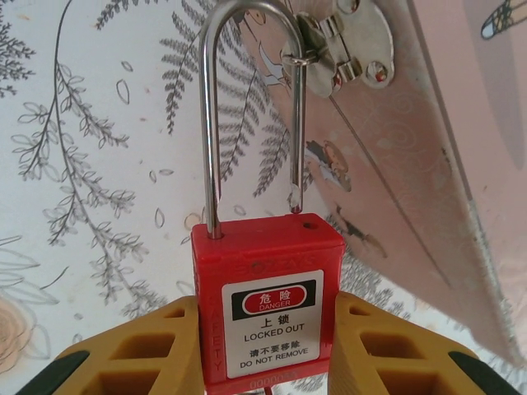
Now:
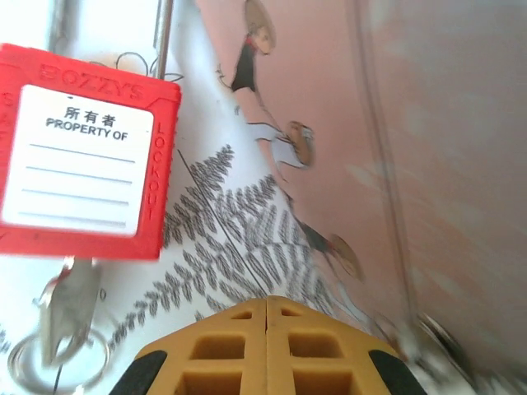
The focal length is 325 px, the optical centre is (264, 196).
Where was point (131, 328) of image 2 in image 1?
[117, 11]
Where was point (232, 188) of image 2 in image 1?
out of view
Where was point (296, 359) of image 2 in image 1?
on the gripper
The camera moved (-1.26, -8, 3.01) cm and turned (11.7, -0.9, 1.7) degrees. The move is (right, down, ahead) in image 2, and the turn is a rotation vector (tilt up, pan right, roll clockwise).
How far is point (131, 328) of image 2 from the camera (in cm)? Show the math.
Match in image 1: (117, 11)
Lens distortion: small
Corrected for the turn = (117, 11) rotated by (-11.7, 0.9, -1.7) degrees = (131, 95)
Disparity in y = 95 − 328 = -233 px
Pixels from centre = 95 − 196 = -101 px
Depth = (focal length × move down − pixels from centre × move ahead) / disparity = (325 × (-8) − (-101) × 3.01) / (-233) = (-2600 − (-304.01)) / (-233) = -2295.99 / (-233) = 9.9 cm
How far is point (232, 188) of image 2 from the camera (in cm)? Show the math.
Match in image 1: out of view, so can't triangulate
Estimated depth ≈ 10.7 cm
